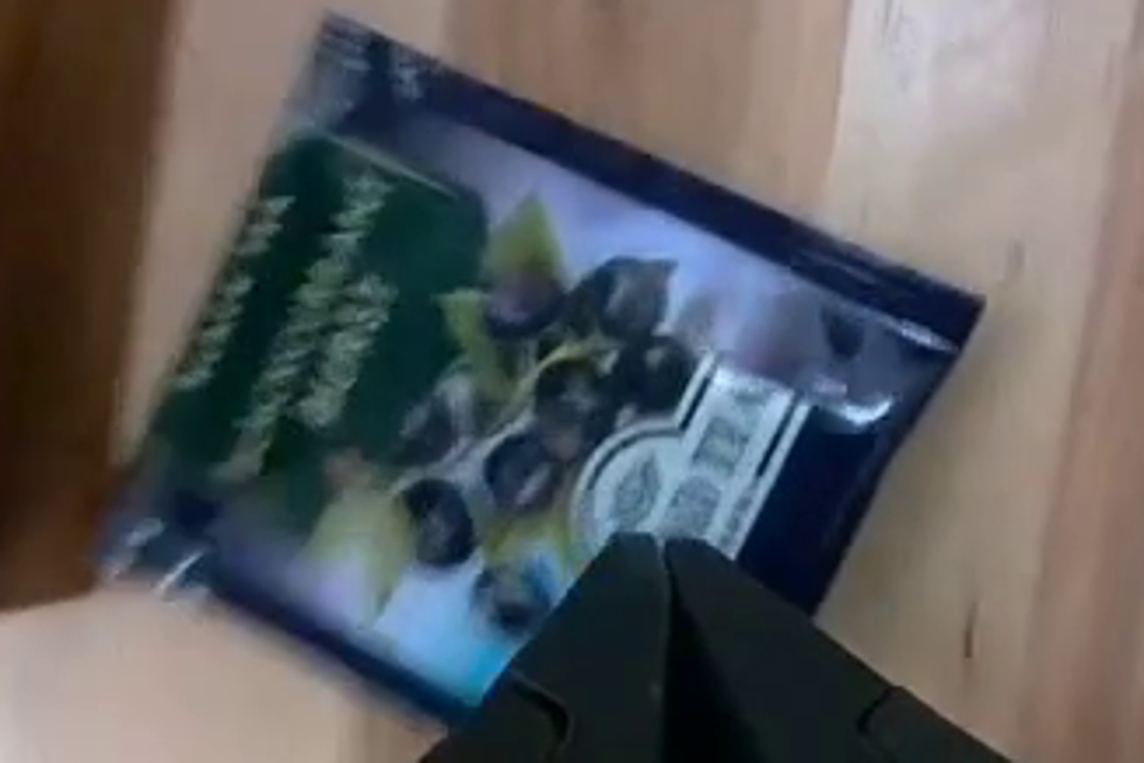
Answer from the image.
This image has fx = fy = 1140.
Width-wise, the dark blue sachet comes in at 7.5 centimetres.
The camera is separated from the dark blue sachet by 12.0 centimetres.
